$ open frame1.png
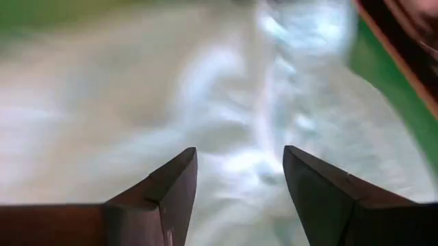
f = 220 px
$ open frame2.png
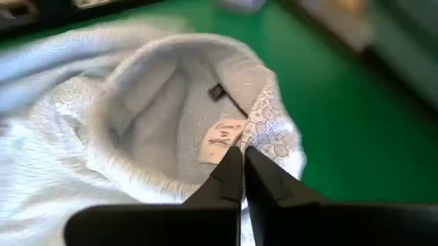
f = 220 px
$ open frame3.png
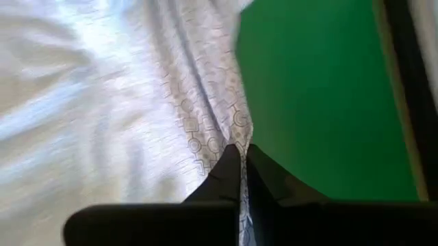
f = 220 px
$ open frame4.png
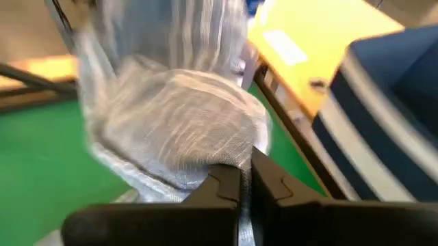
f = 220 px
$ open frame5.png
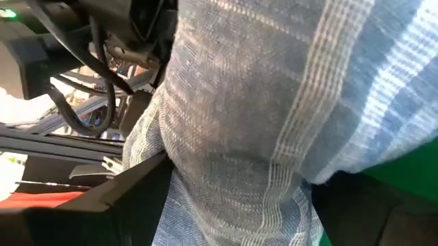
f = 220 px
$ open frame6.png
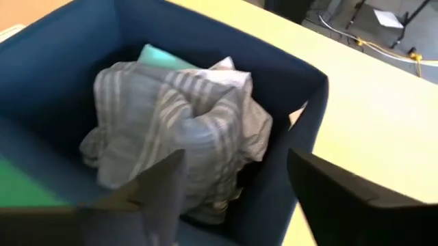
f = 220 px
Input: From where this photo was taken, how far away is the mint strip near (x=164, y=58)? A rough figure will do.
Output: Depth: 383 millimeters.
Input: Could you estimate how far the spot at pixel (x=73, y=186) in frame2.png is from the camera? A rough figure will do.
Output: Roughly 211 millimeters from the viewpoint.
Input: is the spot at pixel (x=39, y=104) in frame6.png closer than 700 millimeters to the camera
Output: yes
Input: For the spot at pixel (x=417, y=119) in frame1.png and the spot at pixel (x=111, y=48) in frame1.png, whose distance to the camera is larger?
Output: My answer is the spot at pixel (x=417, y=119) in frame1.png.
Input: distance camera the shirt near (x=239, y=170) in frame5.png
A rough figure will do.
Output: 80 millimeters, roughly.
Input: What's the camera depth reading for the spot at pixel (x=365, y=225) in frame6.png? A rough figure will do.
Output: I'd estimate 61 millimeters.
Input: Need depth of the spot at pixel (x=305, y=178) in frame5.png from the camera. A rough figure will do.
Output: Looks like 80 millimeters.
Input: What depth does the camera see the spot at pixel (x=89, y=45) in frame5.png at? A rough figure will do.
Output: Around 185 millimeters.
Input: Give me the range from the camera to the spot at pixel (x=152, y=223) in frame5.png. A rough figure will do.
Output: 81 millimeters, roughly.
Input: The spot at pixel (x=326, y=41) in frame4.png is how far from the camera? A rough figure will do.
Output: It's 830 millimeters away.
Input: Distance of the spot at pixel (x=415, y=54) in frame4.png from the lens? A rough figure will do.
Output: Around 471 millimeters.
